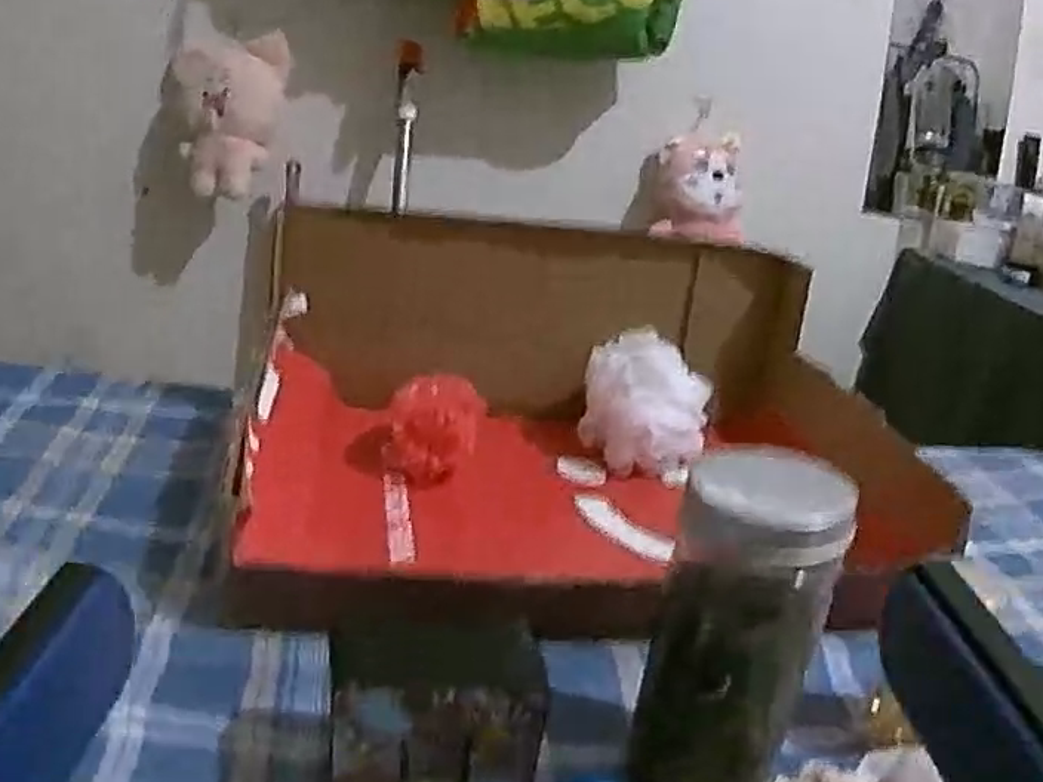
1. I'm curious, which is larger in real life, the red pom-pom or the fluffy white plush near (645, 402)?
fluffy white plush
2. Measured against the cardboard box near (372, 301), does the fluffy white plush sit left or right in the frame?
right
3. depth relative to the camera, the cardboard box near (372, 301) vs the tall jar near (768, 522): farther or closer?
farther
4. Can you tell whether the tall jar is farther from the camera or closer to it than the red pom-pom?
closer
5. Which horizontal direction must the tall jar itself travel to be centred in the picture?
left
